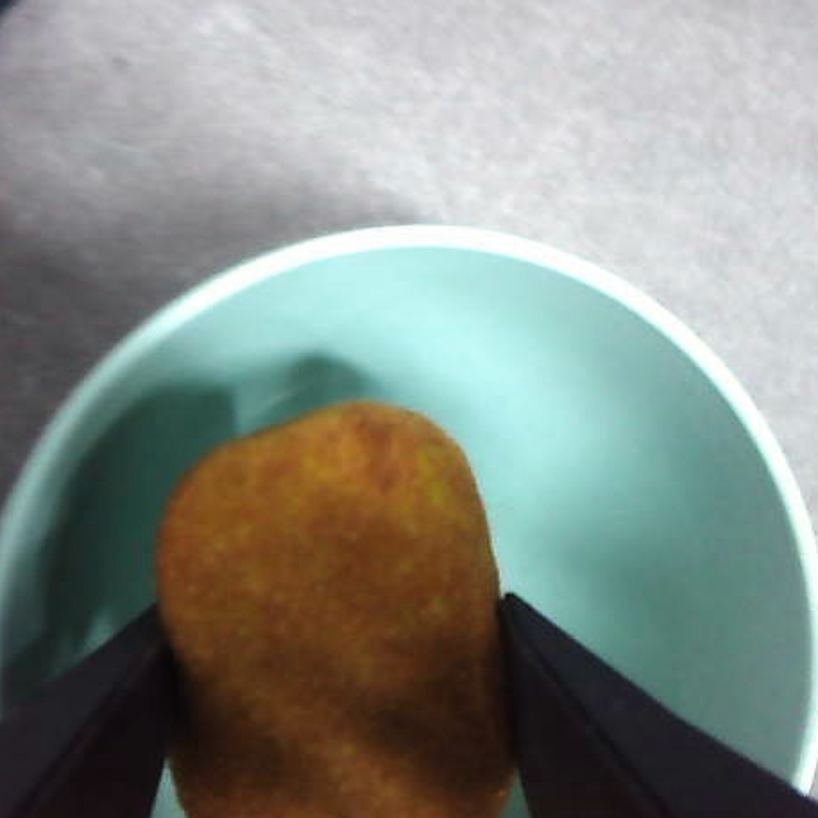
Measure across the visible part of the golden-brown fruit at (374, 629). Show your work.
Actual size: about 4.2 cm
Edge pixels: (171, 643), (494, 621)
Size in the image = sqrt((494 - 171)^2 + (643 - 621)^2) = 324 px
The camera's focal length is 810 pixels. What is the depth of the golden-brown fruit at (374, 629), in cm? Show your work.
Depth = focal length * actual size / size in the image = 810 * 4.2 / 324 = 10.5 cm
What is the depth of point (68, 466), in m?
0.12
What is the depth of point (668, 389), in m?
0.14
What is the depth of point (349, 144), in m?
0.18
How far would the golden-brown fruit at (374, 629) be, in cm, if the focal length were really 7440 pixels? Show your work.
Depth = focal length * actual size / size in the image = 7440 * 4.2 / 324 = 96.4 cm
